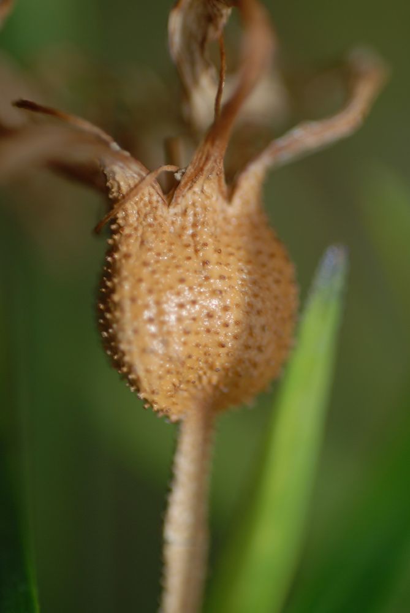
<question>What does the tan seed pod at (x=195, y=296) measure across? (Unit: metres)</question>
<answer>0.010 metres.</answer>
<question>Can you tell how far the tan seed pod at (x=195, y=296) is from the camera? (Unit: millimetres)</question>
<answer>55 millimetres.</answer>
